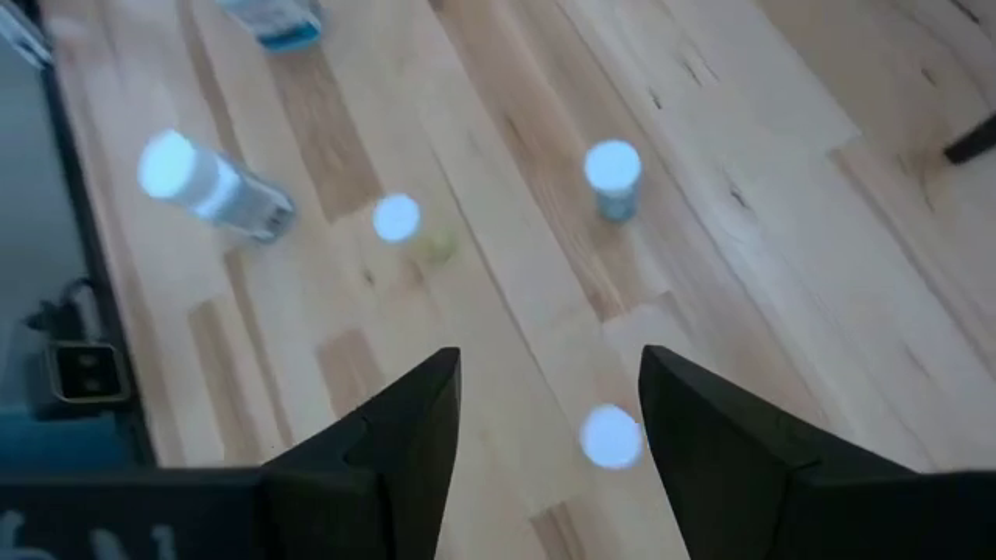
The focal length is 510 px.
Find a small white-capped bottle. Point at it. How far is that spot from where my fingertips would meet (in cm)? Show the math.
Where the fingertips would meet: pixel (554, 369), depth ≈ 10.9 cm
Small white-capped bottle: pixel (189, 176), depth ≈ 28.7 cm
Ahead = object depth - fingertip depth = 28.7 - 10.9 = 17.8 cm
Right of the fingertips ≈ -19.1 cm
Down from the fingertips ≈ -8.0 cm
Straight-line distance = sqrt(ahead^2 + right^2 + down^2) = sqrt(17.8^2 + (-19.1)^2 + (-8.0)^2) = 27.3 cm
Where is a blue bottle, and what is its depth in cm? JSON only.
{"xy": [282, 22], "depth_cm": 36.3}
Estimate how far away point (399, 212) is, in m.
0.273
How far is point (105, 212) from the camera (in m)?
0.411
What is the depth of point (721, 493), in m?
0.073
